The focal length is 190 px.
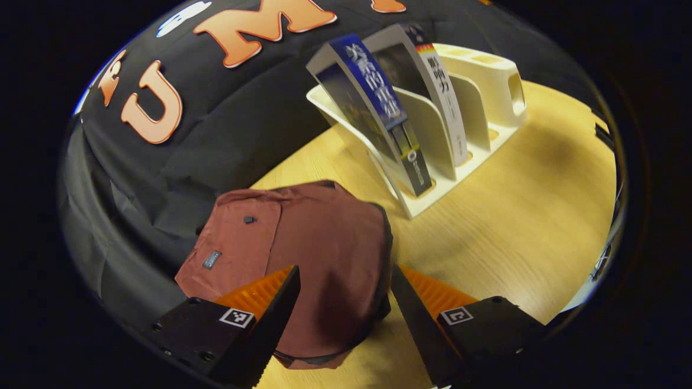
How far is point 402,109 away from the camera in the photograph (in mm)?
182

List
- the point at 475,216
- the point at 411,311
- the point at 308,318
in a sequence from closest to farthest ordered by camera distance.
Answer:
1. the point at 411,311
2. the point at 308,318
3. the point at 475,216

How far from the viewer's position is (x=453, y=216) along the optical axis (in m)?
0.220

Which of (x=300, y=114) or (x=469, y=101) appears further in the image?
(x=300, y=114)

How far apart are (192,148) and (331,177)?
519 millimetres

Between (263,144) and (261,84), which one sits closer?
(261,84)

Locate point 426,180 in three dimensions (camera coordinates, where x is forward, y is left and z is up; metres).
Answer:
(0.258, -0.117, 0.024)

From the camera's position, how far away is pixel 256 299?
0.088 m

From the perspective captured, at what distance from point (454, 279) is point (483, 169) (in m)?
0.190

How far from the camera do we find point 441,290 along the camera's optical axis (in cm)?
9.6

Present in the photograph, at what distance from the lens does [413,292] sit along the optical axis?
0.329ft

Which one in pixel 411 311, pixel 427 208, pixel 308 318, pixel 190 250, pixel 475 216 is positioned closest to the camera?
pixel 411 311

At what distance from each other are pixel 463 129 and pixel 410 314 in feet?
0.876

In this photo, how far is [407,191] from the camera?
10.96 inches

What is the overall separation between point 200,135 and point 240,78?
249 millimetres

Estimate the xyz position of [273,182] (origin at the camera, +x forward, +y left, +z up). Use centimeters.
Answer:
(57.9, 23.3, 4.2)

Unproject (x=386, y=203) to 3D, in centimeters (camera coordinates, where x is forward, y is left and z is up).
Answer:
(29.8, -6.4, -1.6)

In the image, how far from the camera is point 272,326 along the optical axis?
7.5 cm

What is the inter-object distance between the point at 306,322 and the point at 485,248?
0.224m

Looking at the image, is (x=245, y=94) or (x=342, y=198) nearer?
(x=342, y=198)

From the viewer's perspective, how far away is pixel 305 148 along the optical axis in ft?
2.100

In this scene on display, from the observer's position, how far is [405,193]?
0.279m

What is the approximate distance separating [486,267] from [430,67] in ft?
0.885
